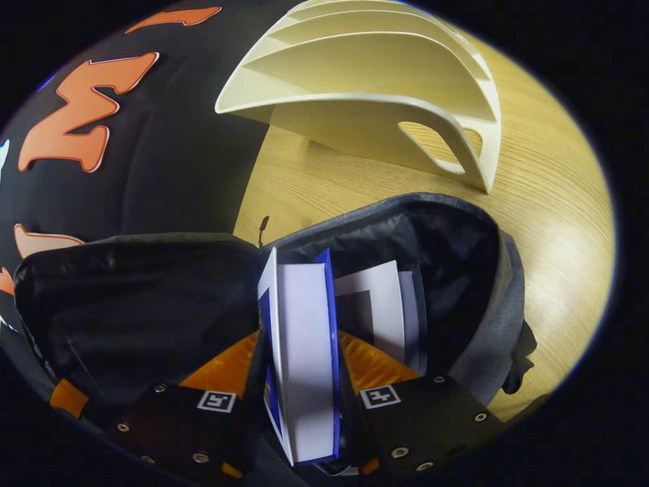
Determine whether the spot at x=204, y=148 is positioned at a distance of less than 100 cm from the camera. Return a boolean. true
